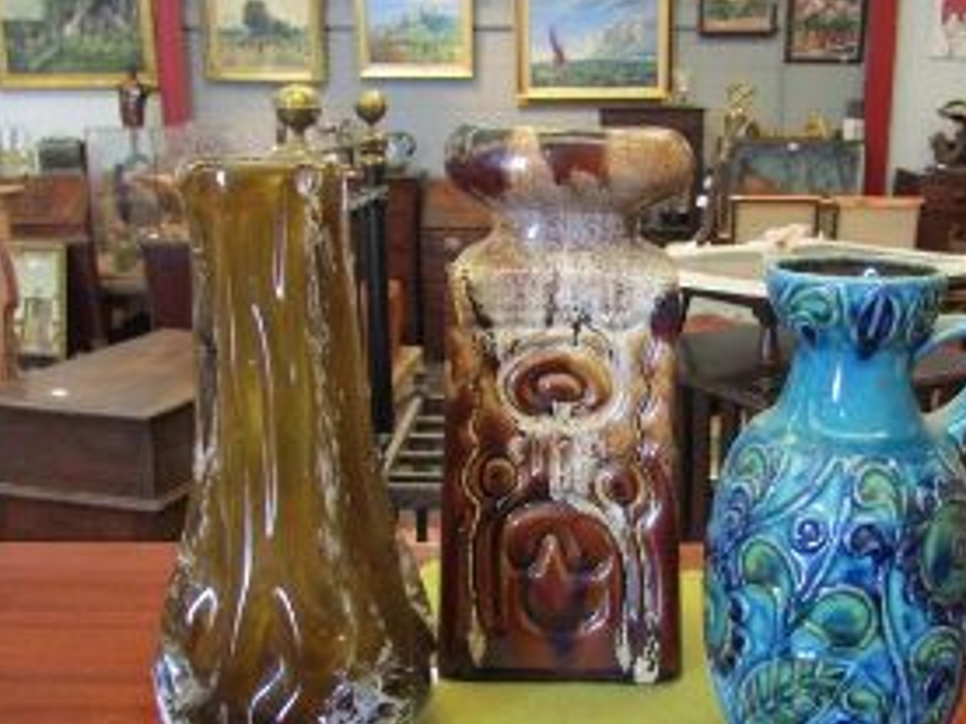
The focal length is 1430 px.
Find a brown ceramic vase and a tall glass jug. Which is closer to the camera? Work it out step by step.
Brown ceramic vase: pixel (565, 410), depth ≈ 66.3 cm
Tall glass jug: pixel (288, 494), depth ≈ 59.3 cm
Comparison: 59.3 < 66.3
Closer to the camera: tall glass jug
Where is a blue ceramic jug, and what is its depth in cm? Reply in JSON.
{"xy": [848, 533], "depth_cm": 56.3}
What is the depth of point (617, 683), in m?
0.702
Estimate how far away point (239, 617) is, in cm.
58.8
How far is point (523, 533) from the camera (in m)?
0.676
